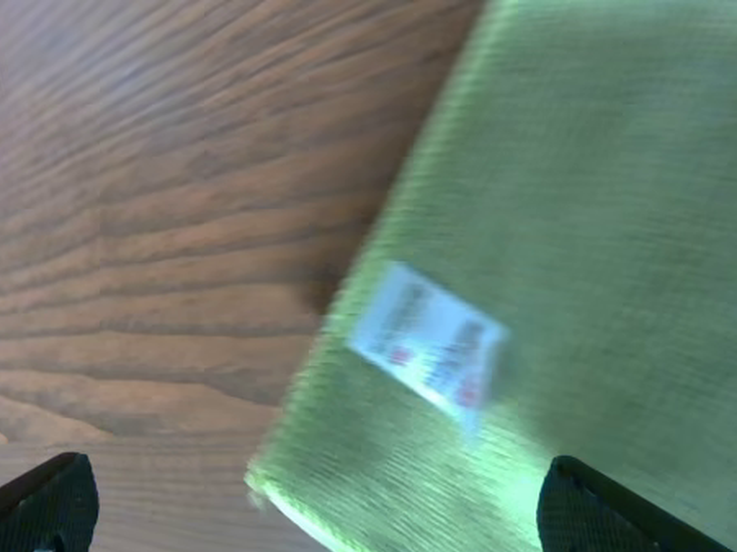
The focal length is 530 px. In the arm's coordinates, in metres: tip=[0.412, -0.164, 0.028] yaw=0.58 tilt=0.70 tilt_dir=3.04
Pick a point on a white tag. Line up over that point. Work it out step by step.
White tag: at (428, 340)
Spot straight below the gripper: (376, 442)
Gap right in the picture ≈ 0.010 m
Gap up in the picture ≈ 0.023 m
Picture right, in the arm's axes = (cos(yaw), sin(yaw)) = (cos(0.58), sin(0.58)) = (0.836, 0.548)
Picture up, in the arm's axes = (-sin(yaw), cos(yaw)) = (-0.548, 0.836)
Move = gap right · picture right + gap up · picture up = 0.010 · (0.836, 0.548) + 0.023 · (-0.548, 0.836) = (-0.004, 0.025) m
New position = tip + move = (0.412, -0.164) + (-0.004, 0.025) = (0.408, -0.139) m
Distance to move = √((-0.004)² + 0.025²) = 0.025 m
Lined up before moving (within 0.02 m)? 0.025 ≥ 0.02, so no
